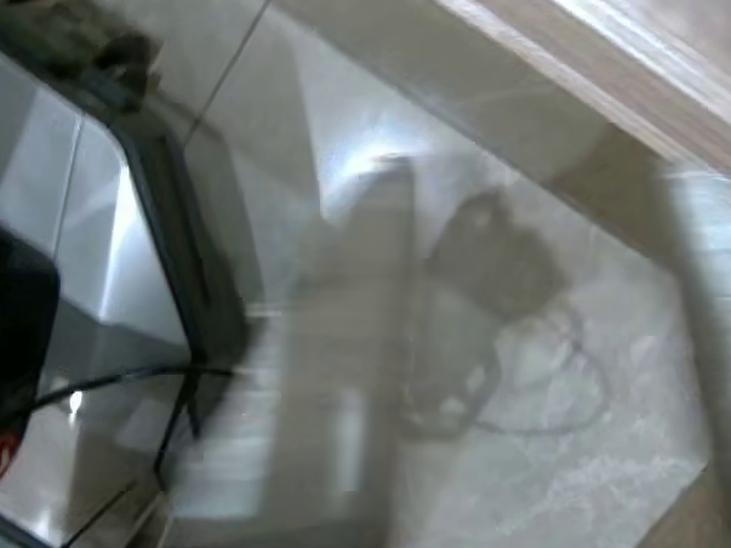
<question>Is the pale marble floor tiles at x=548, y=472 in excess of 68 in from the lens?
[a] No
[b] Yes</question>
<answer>[a]</answer>
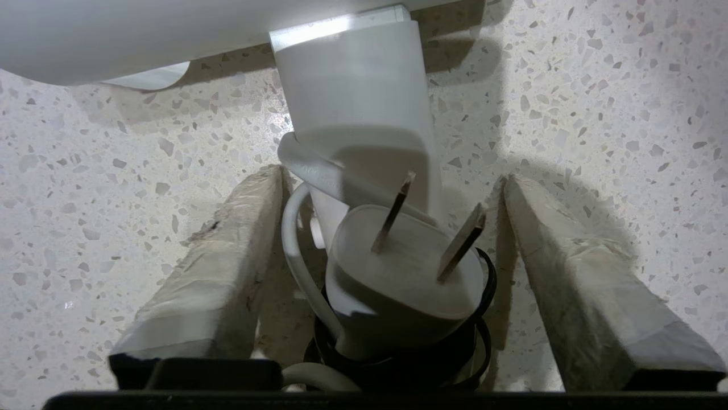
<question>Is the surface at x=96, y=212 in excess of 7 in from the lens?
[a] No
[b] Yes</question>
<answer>[a]</answer>
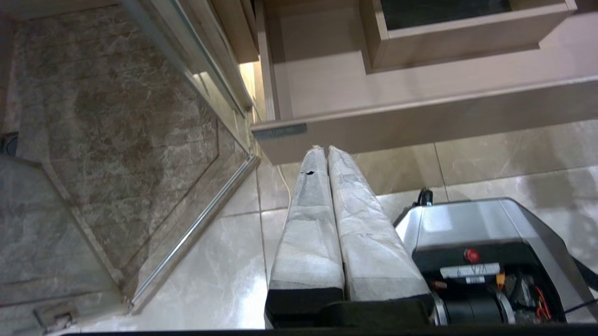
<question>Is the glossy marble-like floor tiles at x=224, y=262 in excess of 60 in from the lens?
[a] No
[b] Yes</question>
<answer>[a]</answer>
